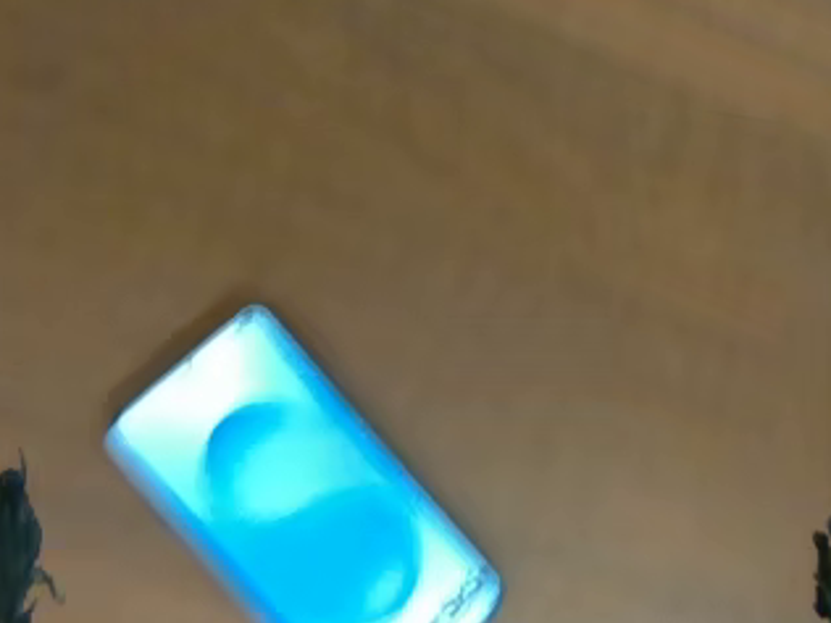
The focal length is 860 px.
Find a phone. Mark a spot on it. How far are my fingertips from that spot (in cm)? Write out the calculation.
Where the fingertips would meet: at (437, 548), depth ~ 9.5 cm
Phone: at (243, 445), depth ~ 33.8 cm
Forward = object depth - fingertip depth = 33.8 - 9.5 = 24.3 cm
Right of the fingertips ~ -8.0 cm
Down from the fingertips ~ 4.5 cm
Distance = sqrt(forward**2 + right**2 + down**2) = sqrt(24.3**2 + (-8.0)**2 + 4.5**2) = 26.0 cm
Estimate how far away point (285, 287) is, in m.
0.359
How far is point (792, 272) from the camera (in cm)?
41.9
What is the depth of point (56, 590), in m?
0.319
